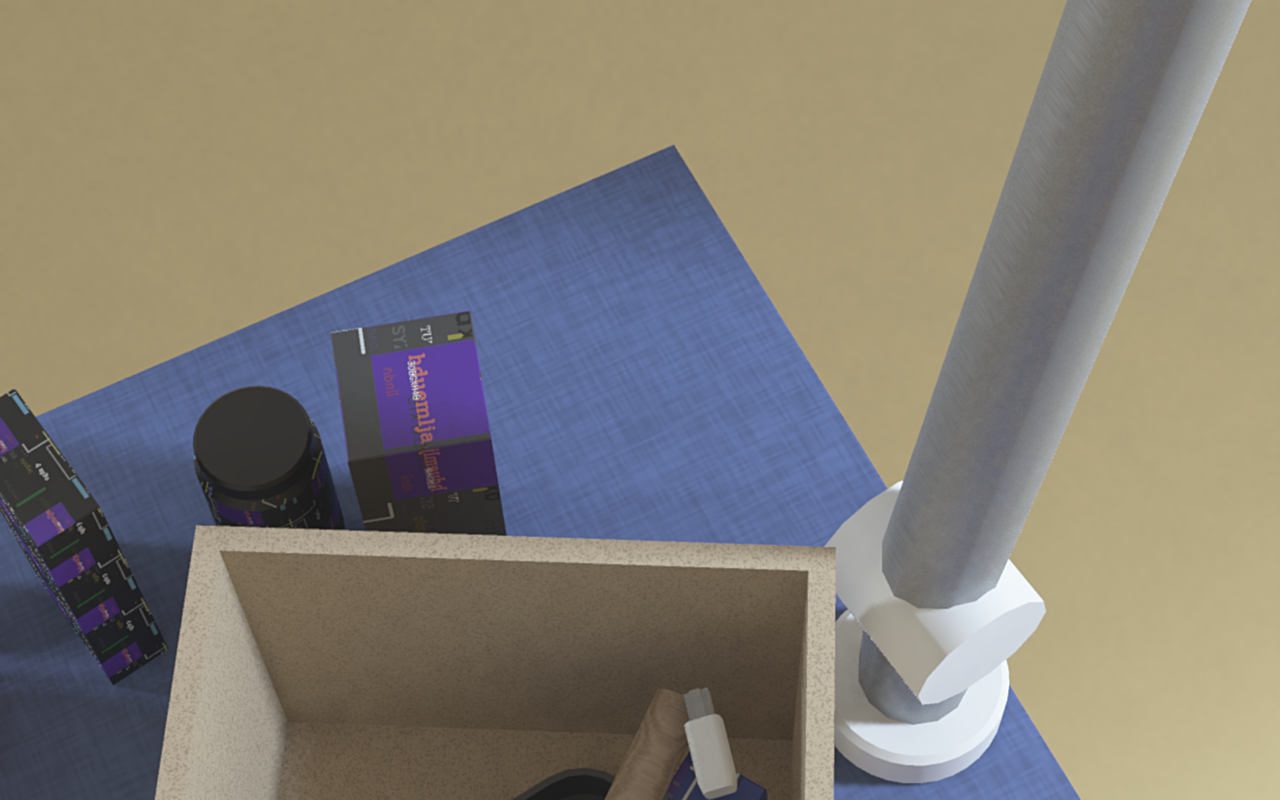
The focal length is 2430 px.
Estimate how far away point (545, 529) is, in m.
1.384
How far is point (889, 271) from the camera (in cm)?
246.4
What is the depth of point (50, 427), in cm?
142.3
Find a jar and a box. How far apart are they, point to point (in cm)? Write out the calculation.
Jar: at (264, 463), depth: about 127.0 cm
Box: at (418, 427), depth: about 119.4 cm
Gap across the image: about 8.9 cm
Depth gap = 127.0 - 119.4 = 7.6 cm
Distance = sqrt(gap across the image^2 + depth gap^2) = sqrt(8.9^2 + 7.6^2) = 11.7 cm
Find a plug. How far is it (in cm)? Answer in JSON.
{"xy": [709, 746], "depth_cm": 114.1}
